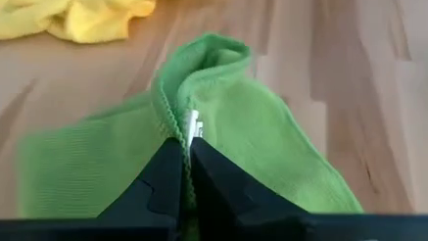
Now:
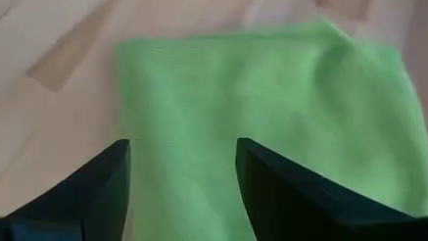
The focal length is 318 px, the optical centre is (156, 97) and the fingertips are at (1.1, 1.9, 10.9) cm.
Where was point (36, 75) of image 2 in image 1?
out of view
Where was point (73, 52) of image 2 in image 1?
out of view
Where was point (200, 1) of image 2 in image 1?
[103, 76]
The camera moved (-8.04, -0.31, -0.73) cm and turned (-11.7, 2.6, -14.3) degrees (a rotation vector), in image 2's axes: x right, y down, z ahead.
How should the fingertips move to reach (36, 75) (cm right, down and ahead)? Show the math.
In image 1: out of view, so can't triangulate
Depth ≈ 23.2 cm
Right of the camera = (x − centre x) × depth ÷ focal length = (36 − 156) × 23.2 ÷ 318 = -8.8 cm
Down from the camera = (y − centre y) × depth ÷ focal length = (75 − 97) × 23.2 ÷ 318 = -1.6 cm
Offset = (right, down, depth) − fingertips = (-8.8, -1.6, 23.2) − (1.1, 1.9, 10.9) = (-9.9, -3.5, 12.3) cm
Between the fingers? no
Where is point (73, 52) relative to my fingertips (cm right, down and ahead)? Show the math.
In image 1: out of view, so can't triangulate
Depth ≈ 24.2 cm
Right of the camera = (x − centre x) × depth ÷ focal length = (73 − 156) × 24.2 ÷ 318 = -6.3 cm
Down from the camera = (y − centre y) × depth ÷ focal length = (52 − 97) × 24.2 ÷ 318 = -3.4 cm
Offset = (right, down, depth) − fingertips = (-6.3, -3.4, 24.2) − (1.1, 1.9, 10.9) = (-7.4, -5.3, 13.3) cm
Between the fingers? no
